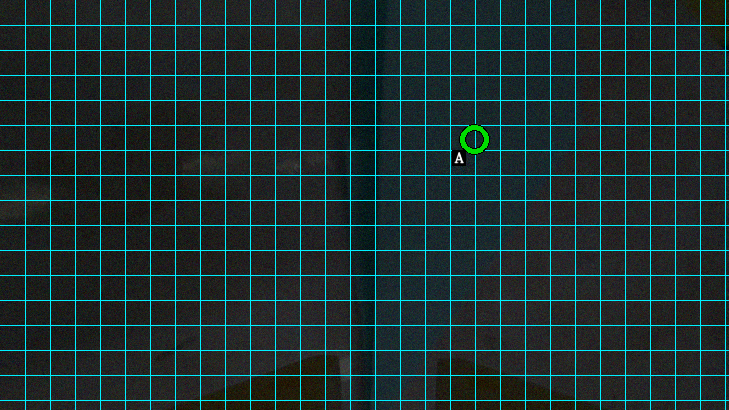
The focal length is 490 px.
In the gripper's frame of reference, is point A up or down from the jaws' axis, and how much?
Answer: up: 2 cm
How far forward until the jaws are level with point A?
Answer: approximately 9 cm
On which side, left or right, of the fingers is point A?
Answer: right
